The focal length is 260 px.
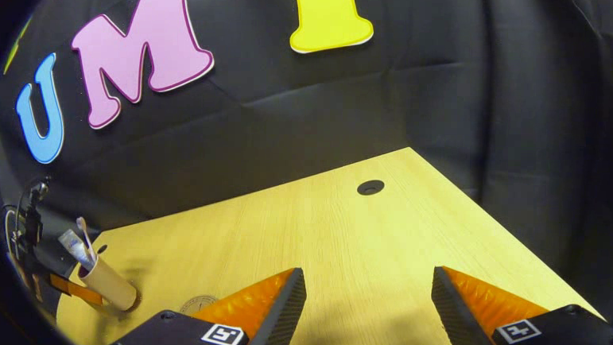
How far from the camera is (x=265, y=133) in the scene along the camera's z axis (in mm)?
536

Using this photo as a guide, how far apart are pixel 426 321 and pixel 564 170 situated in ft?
1.500

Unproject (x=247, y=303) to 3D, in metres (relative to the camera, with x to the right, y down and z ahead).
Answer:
(-0.033, 0.074, 0.112)

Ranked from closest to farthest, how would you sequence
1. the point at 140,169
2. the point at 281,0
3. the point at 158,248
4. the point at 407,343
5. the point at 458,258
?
the point at 407,343
the point at 458,258
the point at 281,0
the point at 158,248
the point at 140,169

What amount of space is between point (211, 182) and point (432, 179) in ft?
1.618

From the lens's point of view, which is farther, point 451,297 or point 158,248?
point 158,248

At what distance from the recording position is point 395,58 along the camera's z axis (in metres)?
0.455

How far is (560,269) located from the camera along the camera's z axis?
0.359 m

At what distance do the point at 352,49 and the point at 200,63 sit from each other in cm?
30.3

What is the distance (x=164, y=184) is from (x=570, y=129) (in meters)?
0.920

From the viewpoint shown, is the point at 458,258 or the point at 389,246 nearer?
the point at 458,258

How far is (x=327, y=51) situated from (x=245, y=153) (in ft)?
0.974

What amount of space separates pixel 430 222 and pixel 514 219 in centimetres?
36.4

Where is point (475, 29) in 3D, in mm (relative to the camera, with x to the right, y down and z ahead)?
(347, -356, 380)

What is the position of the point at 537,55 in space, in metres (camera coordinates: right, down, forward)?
(0.425, -0.257, 0.282)

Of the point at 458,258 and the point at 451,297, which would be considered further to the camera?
the point at 458,258

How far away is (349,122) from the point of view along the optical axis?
538mm

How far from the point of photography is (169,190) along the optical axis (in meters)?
0.594

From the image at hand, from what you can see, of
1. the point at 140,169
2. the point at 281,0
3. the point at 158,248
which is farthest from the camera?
the point at 140,169

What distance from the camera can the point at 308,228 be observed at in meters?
0.414

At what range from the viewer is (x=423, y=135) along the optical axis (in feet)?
1.828

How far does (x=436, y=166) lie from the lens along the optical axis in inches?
22.94

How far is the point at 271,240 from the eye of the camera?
41.5 cm
